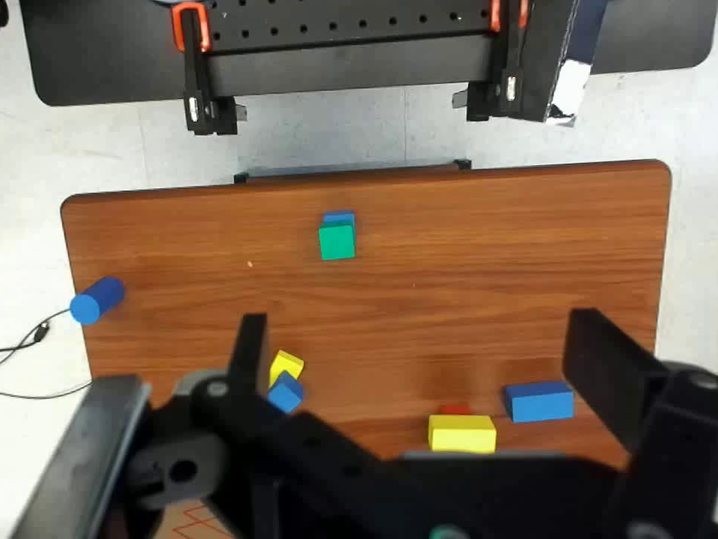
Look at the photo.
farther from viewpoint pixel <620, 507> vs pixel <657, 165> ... Pixel <657, 165>
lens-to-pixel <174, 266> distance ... 55.6 cm
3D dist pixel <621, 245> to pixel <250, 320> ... 49.8 cm
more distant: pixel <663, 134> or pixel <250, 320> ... Pixel <663, 134>
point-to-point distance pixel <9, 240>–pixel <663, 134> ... 161.0 cm
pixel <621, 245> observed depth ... 54.9 cm
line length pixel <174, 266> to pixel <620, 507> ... 53.1 cm
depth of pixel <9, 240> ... 138.2 cm
